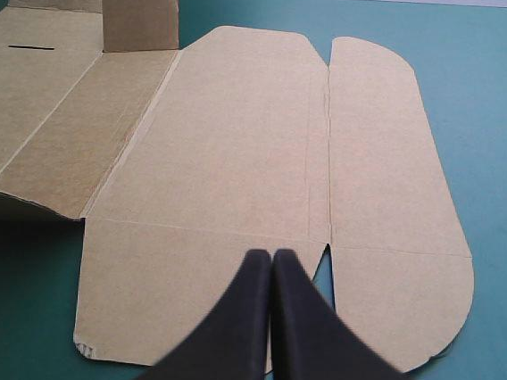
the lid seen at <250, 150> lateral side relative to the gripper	left
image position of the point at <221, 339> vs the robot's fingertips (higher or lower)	lower
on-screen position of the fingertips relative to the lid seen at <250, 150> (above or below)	below
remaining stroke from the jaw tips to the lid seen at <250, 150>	0.290 meters
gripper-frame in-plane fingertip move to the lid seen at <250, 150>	left 0.017 meters / down 0.061 meters
